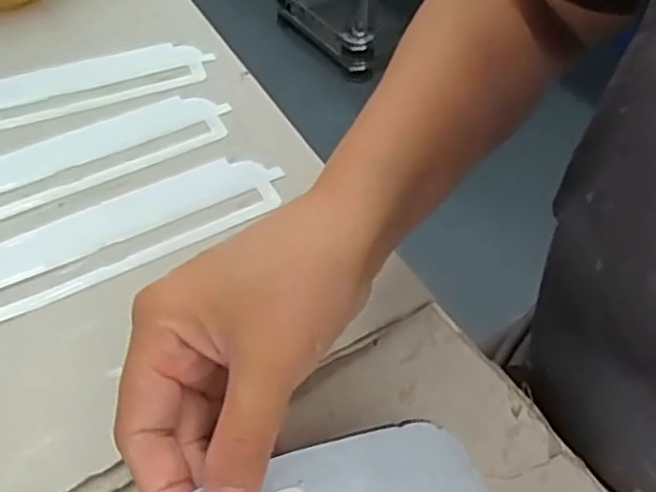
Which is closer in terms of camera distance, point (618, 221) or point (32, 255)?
point (618, 221)

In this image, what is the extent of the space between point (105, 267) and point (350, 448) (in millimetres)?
168

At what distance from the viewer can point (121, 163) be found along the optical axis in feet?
1.315

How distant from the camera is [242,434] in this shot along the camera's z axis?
21.8 centimetres

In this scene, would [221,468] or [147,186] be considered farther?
[147,186]

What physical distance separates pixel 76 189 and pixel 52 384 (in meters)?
0.121

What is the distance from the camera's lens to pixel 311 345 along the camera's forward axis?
0.764 feet

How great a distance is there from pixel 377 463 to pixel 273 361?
0.068 meters

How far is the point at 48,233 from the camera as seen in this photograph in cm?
37.2

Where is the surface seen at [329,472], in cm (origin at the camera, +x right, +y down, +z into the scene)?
(0.1, 8.1, 24.9)

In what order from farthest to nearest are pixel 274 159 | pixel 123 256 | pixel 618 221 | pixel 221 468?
pixel 274 159
pixel 123 256
pixel 618 221
pixel 221 468

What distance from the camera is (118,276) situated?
1.155ft

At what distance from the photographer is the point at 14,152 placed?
16.13 inches

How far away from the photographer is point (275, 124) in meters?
0.423

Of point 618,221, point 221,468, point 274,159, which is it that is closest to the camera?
point 221,468

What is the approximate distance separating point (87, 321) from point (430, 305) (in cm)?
16.6

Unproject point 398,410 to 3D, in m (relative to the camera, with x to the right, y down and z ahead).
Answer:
(0.031, 0.073, 0.309)

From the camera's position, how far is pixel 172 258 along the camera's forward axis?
14.26 inches

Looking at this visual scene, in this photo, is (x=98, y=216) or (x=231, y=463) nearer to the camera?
(x=231, y=463)

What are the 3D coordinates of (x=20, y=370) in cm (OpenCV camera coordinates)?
(-14.1, 5.7, 32.0)

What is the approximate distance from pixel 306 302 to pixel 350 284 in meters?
0.018

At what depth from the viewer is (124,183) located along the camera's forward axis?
39.4 cm

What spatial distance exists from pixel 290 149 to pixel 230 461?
228 millimetres
